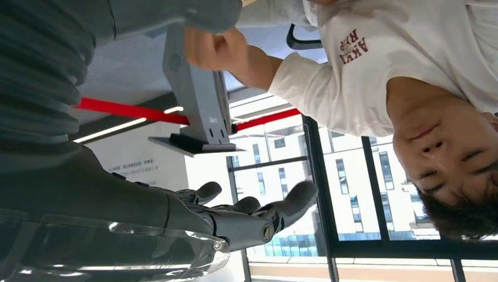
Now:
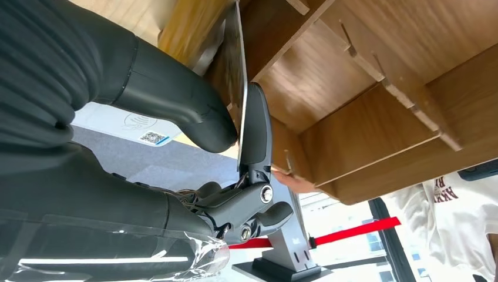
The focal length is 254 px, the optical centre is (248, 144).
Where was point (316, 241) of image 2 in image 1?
[237, 127]
